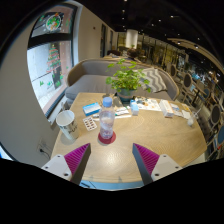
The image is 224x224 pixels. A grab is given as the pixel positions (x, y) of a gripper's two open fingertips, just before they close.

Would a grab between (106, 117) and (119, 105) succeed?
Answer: No

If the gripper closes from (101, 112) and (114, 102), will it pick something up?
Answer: Yes

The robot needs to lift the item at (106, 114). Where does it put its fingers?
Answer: [[98, 103], [116, 110]]

